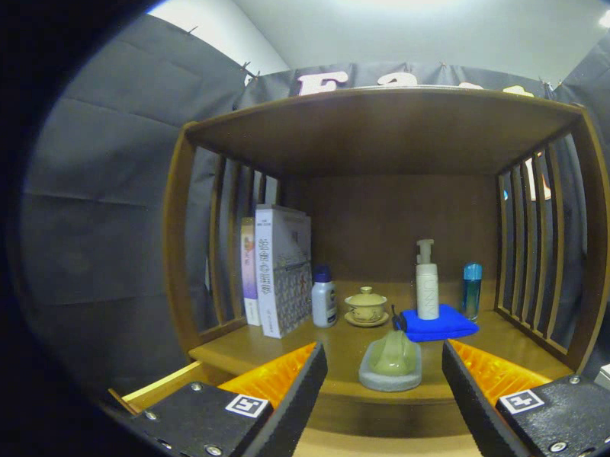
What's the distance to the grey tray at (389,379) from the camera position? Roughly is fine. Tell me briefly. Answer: I'd estimate 21 cm.
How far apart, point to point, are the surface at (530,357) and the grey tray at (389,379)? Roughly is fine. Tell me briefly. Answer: My estimate is 21 cm.
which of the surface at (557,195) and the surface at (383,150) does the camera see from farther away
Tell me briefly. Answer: the surface at (383,150)
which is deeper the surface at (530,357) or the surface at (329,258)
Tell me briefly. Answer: The surface at (329,258) lies farther out.
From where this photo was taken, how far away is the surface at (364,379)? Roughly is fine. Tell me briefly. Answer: I'd say 23 cm.
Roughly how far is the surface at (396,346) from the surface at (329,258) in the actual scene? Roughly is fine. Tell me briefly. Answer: 35 cm or so.
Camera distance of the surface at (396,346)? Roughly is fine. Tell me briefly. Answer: Somewhere near 24 cm.
